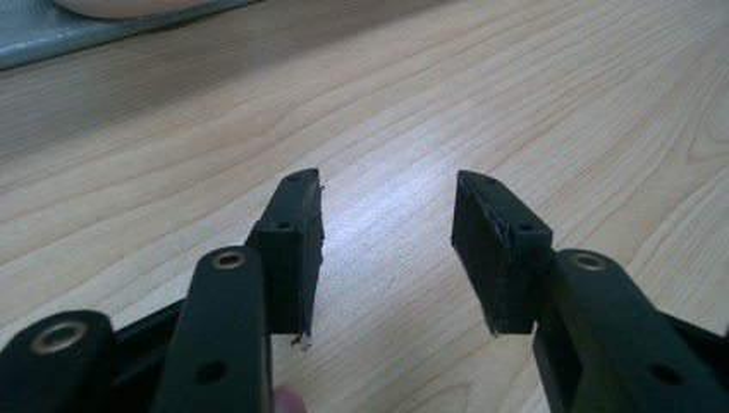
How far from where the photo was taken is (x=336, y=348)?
12.1 cm

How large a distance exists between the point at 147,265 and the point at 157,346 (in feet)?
0.211

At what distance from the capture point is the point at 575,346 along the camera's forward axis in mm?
62

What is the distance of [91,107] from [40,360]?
0.421 feet

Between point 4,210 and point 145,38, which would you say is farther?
point 145,38

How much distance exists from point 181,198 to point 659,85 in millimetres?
274

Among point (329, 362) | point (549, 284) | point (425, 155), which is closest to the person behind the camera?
point (549, 284)

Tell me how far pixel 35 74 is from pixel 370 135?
0.137 metres

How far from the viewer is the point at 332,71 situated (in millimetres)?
181

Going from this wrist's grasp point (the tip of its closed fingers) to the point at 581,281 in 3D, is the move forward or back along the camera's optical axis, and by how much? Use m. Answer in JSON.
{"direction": "back", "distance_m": 0.041}

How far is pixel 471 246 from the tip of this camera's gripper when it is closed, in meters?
0.030

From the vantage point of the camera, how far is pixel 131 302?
0.382 ft

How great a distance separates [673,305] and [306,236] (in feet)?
0.520

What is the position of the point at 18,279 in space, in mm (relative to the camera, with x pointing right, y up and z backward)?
(-106, -22, -113)

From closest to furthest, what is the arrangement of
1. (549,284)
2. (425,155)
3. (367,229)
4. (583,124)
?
(549,284)
(367,229)
(425,155)
(583,124)

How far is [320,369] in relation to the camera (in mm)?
117

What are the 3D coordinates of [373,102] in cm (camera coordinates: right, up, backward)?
(0.4, 4.9, -17.6)

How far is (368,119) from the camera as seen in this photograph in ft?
0.560

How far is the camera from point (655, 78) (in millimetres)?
231

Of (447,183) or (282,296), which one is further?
(447,183)

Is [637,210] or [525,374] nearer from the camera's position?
[525,374]

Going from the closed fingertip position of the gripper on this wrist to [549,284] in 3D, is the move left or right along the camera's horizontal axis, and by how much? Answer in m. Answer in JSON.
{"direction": "right", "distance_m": 0.033}

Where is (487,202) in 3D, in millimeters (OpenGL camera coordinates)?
(29, 1, -89)

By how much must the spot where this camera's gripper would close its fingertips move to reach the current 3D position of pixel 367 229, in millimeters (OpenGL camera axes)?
(-4, -13, -36)

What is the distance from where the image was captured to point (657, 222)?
0.173 metres

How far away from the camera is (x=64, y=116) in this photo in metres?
0.142

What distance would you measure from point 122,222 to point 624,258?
19.8cm
